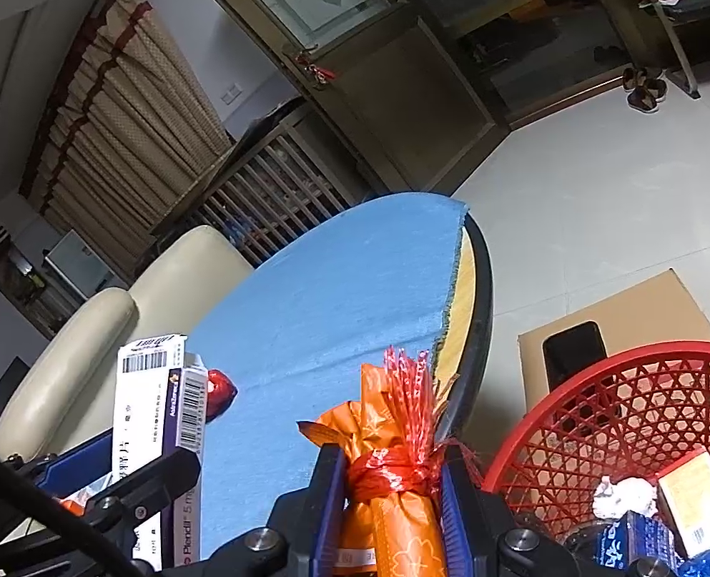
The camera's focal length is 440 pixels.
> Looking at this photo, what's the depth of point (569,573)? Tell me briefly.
By my estimate, point (569,573) is 2.3 inches from the camera.
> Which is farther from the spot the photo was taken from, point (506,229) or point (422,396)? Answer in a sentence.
Of the two, point (506,229) and point (422,396), the farther is point (506,229).
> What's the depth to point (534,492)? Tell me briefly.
The depth at point (534,492) is 11.1 inches.
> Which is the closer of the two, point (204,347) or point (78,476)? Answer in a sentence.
Out of point (204,347) and point (78,476), closest to the camera is point (78,476).
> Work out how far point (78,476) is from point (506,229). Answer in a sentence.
The real-world distance between point (78,476) and point (506,229) is approximately 66.3 inches.
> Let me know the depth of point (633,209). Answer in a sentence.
From the viewpoint of this photo, point (633,209) is 48.0 inches away.
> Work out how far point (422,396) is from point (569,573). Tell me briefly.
As the crow flies, point (422,396) to point (569,573) is 2.4 inches.
